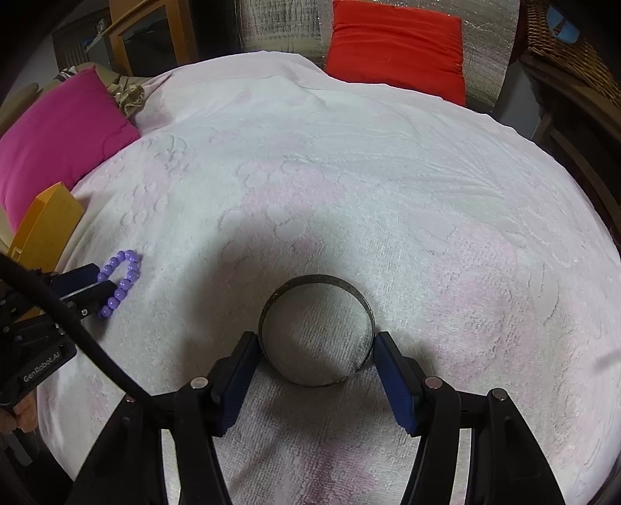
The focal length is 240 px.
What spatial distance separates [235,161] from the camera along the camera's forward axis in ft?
0.677

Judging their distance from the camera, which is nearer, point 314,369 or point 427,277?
point 314,369

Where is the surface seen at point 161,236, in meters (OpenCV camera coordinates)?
(-0.130, -0.031, 0.171)

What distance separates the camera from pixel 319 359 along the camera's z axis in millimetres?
117

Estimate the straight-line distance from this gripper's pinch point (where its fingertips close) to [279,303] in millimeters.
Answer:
29

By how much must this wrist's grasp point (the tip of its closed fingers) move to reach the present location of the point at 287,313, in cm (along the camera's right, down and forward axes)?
(-1.6, -1.4, 0.2)

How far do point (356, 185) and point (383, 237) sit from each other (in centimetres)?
4.9

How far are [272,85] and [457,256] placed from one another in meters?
0.396

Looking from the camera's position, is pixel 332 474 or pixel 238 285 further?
pixel 238 285

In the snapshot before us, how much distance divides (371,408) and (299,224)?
123 mm

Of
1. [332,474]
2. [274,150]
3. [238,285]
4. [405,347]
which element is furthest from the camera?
[274,150]

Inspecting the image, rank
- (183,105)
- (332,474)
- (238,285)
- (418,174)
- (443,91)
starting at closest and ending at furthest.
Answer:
1. (332,474)
2. (238,285)
3. (418,174)
4. (183,105)
5. (443,91)

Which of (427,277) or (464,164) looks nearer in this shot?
(427,277)

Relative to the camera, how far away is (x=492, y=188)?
0.181m

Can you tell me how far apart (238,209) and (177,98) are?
454mm

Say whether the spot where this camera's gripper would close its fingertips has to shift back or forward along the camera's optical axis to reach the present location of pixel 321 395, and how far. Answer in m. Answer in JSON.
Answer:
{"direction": "back", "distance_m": 0.022}

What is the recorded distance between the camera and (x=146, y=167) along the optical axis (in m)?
0.226

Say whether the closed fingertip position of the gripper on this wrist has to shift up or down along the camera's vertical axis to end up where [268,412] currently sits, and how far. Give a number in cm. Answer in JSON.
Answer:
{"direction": "down", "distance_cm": 3.3}

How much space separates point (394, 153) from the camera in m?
0.203

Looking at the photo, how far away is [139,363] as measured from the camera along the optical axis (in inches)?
4.57

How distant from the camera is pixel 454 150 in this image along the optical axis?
216 mm

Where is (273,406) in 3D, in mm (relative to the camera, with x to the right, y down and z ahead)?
(-21, 66, 105)

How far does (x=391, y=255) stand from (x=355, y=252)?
23 millimetres

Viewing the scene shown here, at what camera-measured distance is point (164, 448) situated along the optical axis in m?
0.090

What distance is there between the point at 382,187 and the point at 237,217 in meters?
0.113

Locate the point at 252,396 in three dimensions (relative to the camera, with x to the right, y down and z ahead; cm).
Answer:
(-3.1, 6.3, 10.8)

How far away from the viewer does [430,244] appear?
146 mm
